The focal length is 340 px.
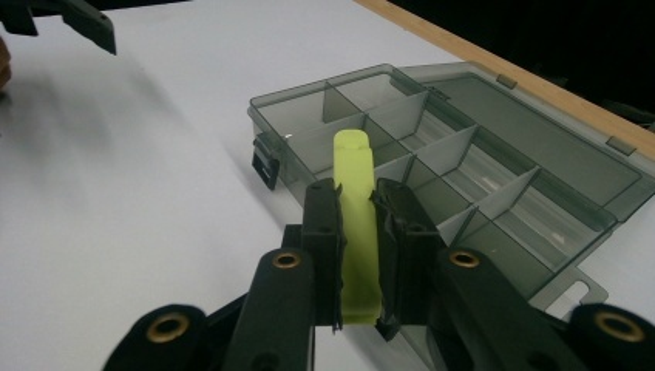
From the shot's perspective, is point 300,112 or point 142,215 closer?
point 142,215

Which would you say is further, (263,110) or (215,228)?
(263,110)

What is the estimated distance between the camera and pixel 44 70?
31.1cm

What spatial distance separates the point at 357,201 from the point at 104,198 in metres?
0.190

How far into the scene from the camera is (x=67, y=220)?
20.2 centimetres

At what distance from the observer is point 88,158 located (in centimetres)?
23.9

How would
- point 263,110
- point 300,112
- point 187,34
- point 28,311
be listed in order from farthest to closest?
point 187,34 → point 300,112 → point 263,110 → point 28,311

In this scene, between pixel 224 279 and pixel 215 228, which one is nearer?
pixel 224 279

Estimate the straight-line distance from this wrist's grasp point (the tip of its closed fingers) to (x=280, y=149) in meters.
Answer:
0.106

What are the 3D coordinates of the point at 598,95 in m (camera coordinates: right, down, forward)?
(1.374, -0.462, 1.677)

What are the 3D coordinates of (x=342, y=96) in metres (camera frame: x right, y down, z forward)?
(0.012, -0.066, 0.246)

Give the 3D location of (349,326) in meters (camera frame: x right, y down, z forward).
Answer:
(0.012, 0.072, 0.172)

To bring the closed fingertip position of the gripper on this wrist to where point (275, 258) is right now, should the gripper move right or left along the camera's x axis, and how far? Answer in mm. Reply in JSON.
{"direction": "left", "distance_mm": 20}

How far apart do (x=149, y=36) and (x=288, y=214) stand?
0.301 metres

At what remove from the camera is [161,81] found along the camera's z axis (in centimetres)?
31.6

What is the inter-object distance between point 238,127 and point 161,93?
0.289ft

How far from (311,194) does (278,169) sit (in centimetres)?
12.3

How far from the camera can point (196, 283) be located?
7.14 inches

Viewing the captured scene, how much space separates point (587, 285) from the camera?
0.162 meters

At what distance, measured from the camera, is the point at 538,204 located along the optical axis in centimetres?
21.5

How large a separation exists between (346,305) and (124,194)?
0.629ft

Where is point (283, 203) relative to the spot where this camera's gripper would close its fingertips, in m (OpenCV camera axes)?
(-0.038, 0.003, 0.112)

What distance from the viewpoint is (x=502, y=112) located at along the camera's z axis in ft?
1.043

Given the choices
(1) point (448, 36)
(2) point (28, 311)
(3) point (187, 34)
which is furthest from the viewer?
(1) point (448, 36)

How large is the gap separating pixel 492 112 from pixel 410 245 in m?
0.289

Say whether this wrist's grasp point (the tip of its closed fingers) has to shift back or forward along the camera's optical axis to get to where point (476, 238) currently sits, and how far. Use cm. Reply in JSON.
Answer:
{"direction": "forward", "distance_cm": 7.4}

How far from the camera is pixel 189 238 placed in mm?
200
